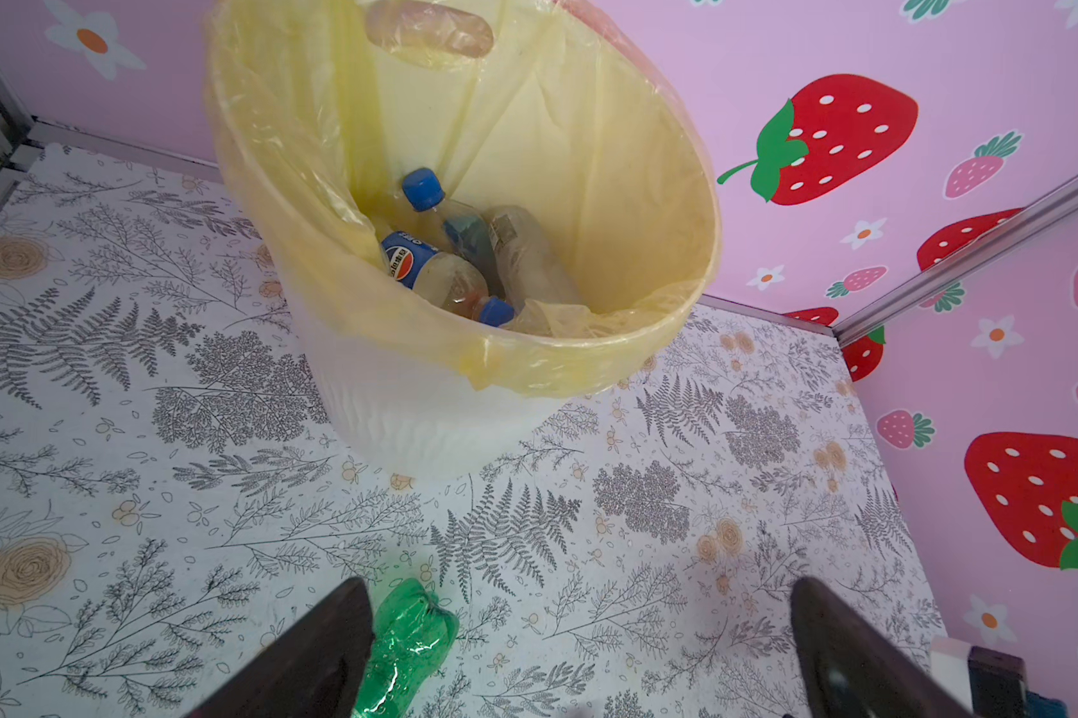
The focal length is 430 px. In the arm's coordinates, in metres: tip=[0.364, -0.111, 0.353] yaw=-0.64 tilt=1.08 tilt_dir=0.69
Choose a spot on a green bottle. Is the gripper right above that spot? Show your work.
Green bottle: at (403, 656)
Going straight down, the gripper lands at: (423, 637)
Error right in the image ≈ -0.012 m
Error up in the image ≈ -0.010 m
Image right, in the arm's axes = (cos(yaw), sin(yaw)) = (cos(-0.64), sin(-0.64)) = (0.802, -0.597)
Image up, in the arm's axes = (-sin(yaw), cos(yaw)) = (0.597, 0.802)
Move = error right · image right + error up · image up = -0.012 · (0.802, -0.597) + (-0.010) · (0.597, 0.802) = (-0.016, -0.001) m
Goal = tip + move = (0.364, -0.111) + (-0.016, -0.001) = (0.348, -0.112) m
Length of the move = √((-0.016)² + (-0.001)²) = 0.016 m
Lined up (within 0.02 m)? 0.016 < 0.02, so yes
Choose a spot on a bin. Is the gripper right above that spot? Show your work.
Bin: at (421, 417)
Going straight down, the gripper lands at: (423, 637)
Error right in the image ≈ -0.035 m
Error up in the image ≈ 0.102 m
Image right, in the arm's axes = (cos(yaw), sin(yaw)) = (cos(-0.64), sin(-0.64)) = (0.802, -0.597)
Image up, in the arm's axes = (-sin(yaw), cos(yaw)) = (0.597, 0.802)
Move = error right · image right + error up · image up = -0.035 · (0.802, -0.597) + 0.102 · (0.597, 0.802) = (0.033, 0.103) m
Goal = tip + move = (0.364, -0.111) + (0.033, 0.103) = (0.397, -0.008) m
Length of the move = √(0.033² + 0.103²) = 0.108 m
Lined up (within 0.02 m)? 0.108 ≥ 0.02, so no
